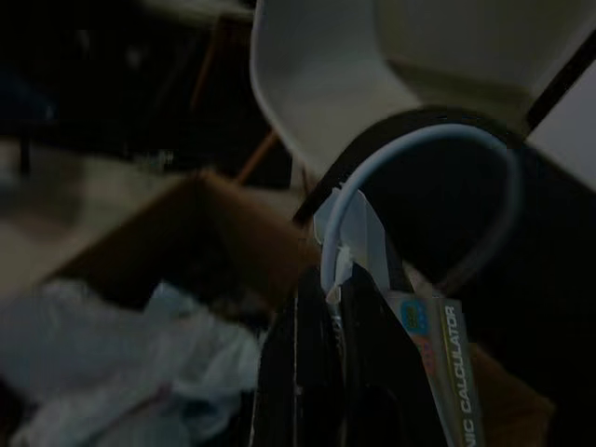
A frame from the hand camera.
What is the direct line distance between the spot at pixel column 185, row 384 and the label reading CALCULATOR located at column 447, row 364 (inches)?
~9.4 in

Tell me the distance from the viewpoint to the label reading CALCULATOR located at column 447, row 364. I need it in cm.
Roughly 10.3 cm from the viewpoint.

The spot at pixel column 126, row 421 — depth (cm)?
Depth: 27.3 cm.

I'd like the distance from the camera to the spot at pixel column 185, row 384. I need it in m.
Its depth is about 0.287 m.

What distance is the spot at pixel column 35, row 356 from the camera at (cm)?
That's 27.5 cm.

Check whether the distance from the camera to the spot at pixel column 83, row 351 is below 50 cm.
yes

